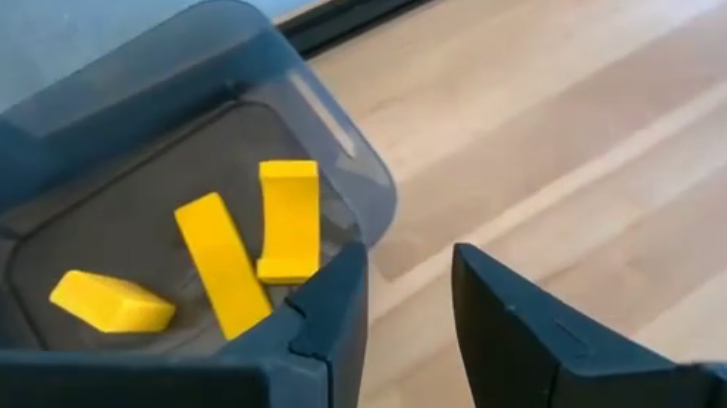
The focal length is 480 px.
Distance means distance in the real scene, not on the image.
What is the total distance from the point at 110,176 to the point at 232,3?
5.04 inches

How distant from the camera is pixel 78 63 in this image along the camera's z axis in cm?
119.0

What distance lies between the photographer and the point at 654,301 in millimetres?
270

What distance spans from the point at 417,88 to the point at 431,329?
147 mm

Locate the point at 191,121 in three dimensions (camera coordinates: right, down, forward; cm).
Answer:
(-10.3, -5.0, 28.2)

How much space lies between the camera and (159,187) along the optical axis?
27.7 centimetres

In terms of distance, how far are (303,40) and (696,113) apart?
25.7 centimetres

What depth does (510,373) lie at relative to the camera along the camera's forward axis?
7.3cm

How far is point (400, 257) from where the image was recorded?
0.896ft

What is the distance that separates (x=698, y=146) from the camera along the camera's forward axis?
0.29 metres

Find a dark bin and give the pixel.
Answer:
[157,137]

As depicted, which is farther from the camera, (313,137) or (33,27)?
(33,27)

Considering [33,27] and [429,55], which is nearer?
[429,55]

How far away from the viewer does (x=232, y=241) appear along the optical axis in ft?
0.83

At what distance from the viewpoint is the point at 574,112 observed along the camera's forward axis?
0.30 meters

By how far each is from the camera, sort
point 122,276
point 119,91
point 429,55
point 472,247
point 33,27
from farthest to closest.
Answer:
point 33,27 → point 429,55 → point 122,276 → point 119,91 → point 472,247

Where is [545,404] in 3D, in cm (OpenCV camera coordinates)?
(2.4, 2.6, 6.2)

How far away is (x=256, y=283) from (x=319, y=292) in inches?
6.90
